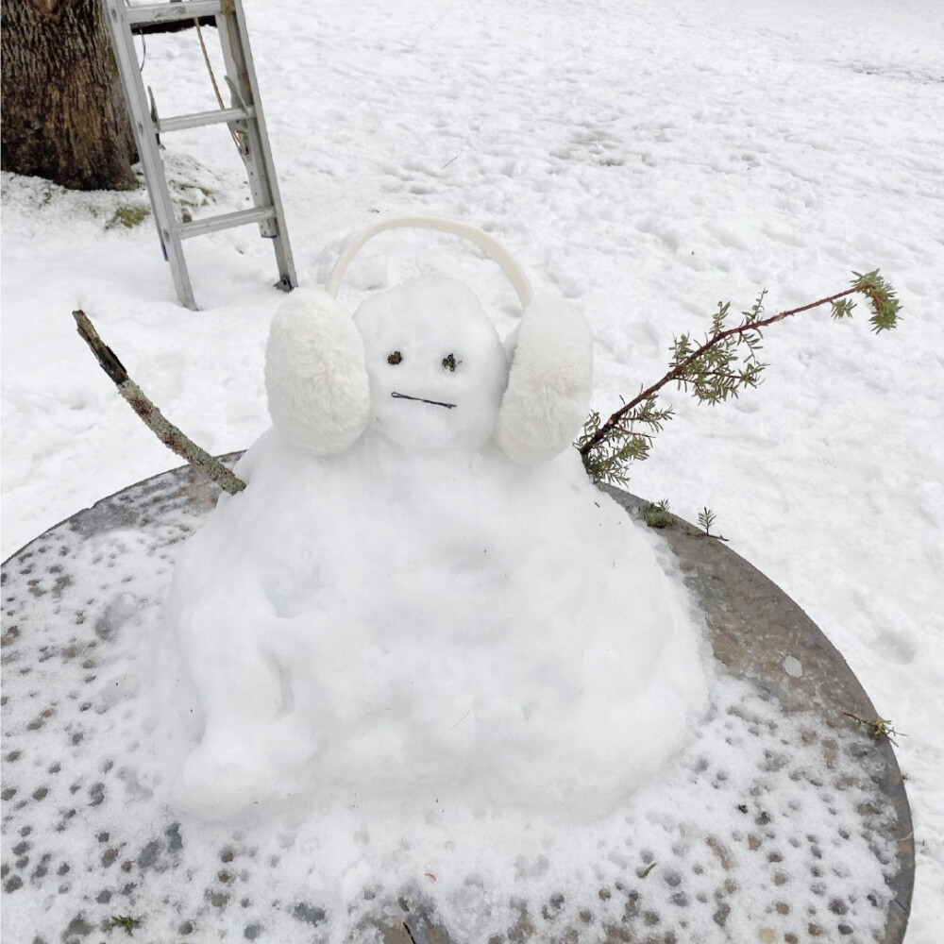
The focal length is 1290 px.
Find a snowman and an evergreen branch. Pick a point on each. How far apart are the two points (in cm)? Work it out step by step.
Snowman: at (427, 576), depth ≈ 94.1 cm
Evergreen branch: at (714, 375), depth ≈ 103.7 cm
Offset across the image ≈ 27.4 cm
Depth offset = 103.7 − 94.1 = 9.6 cm
Straight-line distance = √(offset across the image² + depth offset²) = √(27.4² + 9.6²) = 29.0 cm
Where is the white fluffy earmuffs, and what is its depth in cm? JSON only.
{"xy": [342, 378], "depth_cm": 90.1}
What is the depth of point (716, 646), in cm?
112.8
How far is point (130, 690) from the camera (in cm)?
105.7
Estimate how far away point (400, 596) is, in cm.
93.8
